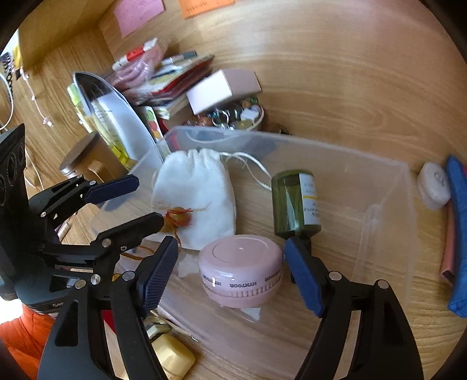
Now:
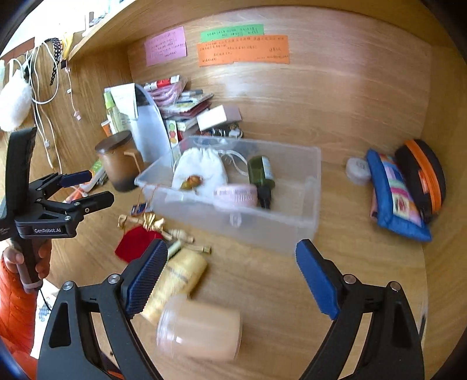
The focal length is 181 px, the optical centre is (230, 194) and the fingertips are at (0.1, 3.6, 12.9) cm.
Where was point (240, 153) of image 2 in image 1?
[257, 157]
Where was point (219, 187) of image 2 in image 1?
[214, 267]
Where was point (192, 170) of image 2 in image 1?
[177, 192]
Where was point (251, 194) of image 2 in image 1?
[270, 282]
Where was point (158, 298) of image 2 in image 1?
out of view
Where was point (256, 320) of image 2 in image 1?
out of view
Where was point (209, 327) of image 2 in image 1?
out of view
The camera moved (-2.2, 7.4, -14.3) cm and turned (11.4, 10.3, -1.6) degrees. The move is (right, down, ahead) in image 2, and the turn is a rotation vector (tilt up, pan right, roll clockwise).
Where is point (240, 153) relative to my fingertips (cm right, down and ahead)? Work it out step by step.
In image 1: (257, 157)
Lens distortion: small
Without the rotation = (257, 157) rotated by (-11.4, -10.3, 1.6) degrees = (224, 194)
Parallax in y = 194 - 153 = 41 px
Pixels from centre = 194 - 194 = 0 px
Depth = (focal length * move down - pixels from centre * move ahead) / parallax = (181 * 7.4 - 0 * (-14.3)) / 41 = (1339.4 - 0) / 41 = 1339.4 / 41 = 32.7 cm
Right of the camera ≈ 1.8 cm
Down from the camera ≈ -7.7 cm
From the fingertips = (right, down, depth) - fingertips = (1.8, -7.7, 32.7) - (0.1, 3.6, 12.9) = (1.7, -11.3, 19.8) cm
If I closed now, would that point be between the fingertips? no
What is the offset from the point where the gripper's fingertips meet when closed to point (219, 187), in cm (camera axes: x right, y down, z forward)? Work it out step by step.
In image 1: (214, 267)
Lens distortion: small
Without the rotation = (214, 267) rotated by (-11.4, -10.3, 1.6) degrees = (173, 316)
Parallax in y = 316 - 187 = 129 px
Pixels from centre = 316 - 194 = 122 px
Depth = (focal length * move down - pixels from centre * move ahead) / parallax = (181 * 7.4 - 122 * (-14.3)) / 129 = (1339.4 - (-1744.6)) / 129 = 3084 / 129 = 23.9 cm
Right of the camera = (x - centre x) * depth / focal length = (219 - 230) * 23.9 / 181 = -1.5 cm
Down from the camera = (y - centre y) * depth / focal length = (187 - 194) * 23.9 / 181 = -0.9 cm
From the fingertips = (right, down, depth) - fingertips = (-1.5, -0.9, 23.9) - (0.1, 3.6, 12.9) = (-1.6, -4.5, 11.0) cm
If I closed now, would that point be between the fingertips? no
